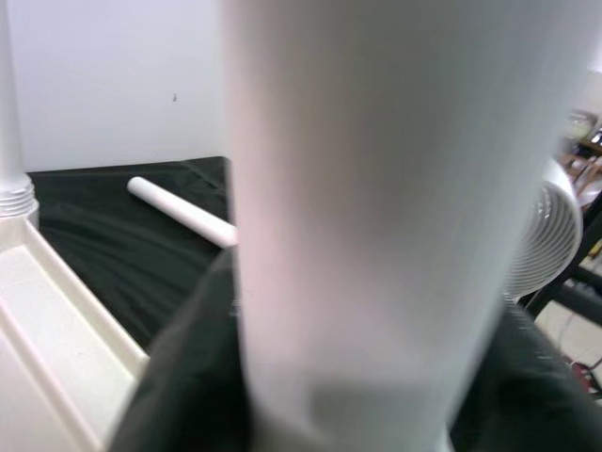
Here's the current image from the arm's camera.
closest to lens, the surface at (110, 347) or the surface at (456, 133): surface at (456, 133)
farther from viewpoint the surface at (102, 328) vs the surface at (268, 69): surface at (102, 328)
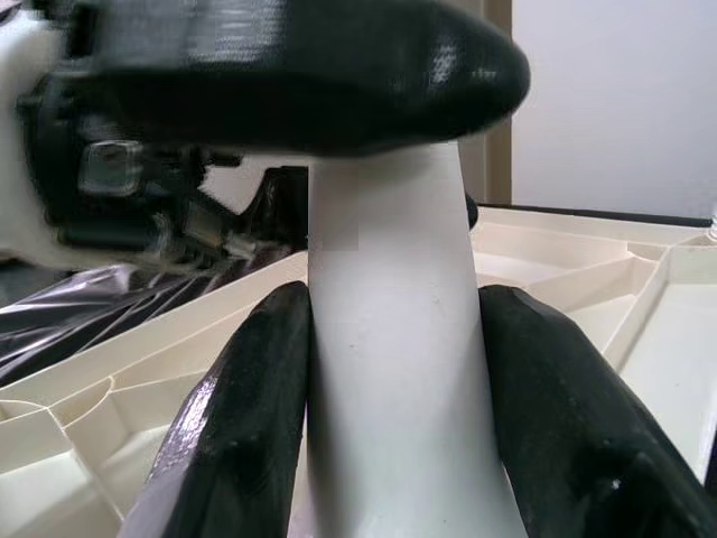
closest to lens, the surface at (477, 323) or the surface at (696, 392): surface at (477, 323)
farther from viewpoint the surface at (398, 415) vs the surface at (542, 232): surface at (542, 232)
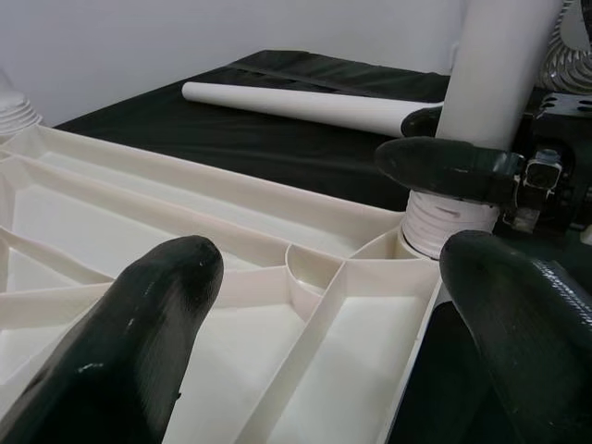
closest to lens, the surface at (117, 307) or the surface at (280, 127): surface at (117, 307)
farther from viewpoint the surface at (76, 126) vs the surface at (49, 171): surface at (76, 126)
